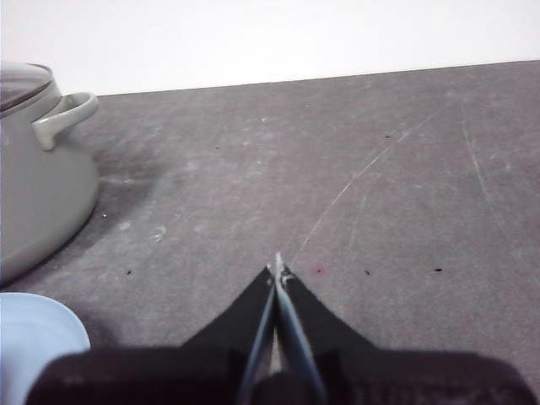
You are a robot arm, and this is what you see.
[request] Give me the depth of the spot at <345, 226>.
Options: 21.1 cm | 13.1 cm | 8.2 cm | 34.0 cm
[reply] 34.0 cm
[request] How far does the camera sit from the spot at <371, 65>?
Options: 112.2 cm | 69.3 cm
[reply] 69.3 cm
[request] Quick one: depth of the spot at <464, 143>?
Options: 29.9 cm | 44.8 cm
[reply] 44.8 cm
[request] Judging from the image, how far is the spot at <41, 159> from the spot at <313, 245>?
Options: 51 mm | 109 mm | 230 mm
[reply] 230 mm
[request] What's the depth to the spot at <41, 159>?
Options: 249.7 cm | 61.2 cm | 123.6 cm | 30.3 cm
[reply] 30.3 cm
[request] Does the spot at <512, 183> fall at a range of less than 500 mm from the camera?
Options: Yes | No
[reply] Yes
